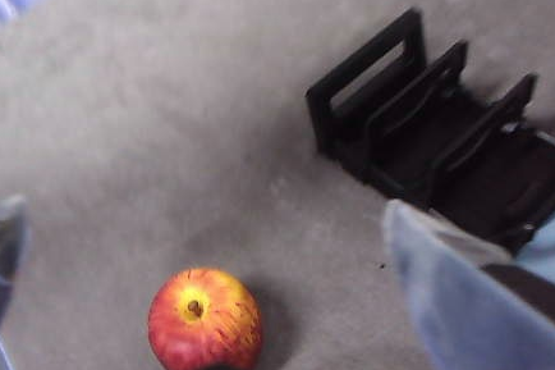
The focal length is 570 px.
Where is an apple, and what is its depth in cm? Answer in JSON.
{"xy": [203, 320], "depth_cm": 35.4}
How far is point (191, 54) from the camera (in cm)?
61.2
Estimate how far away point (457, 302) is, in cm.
10.5
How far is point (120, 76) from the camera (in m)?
0.621
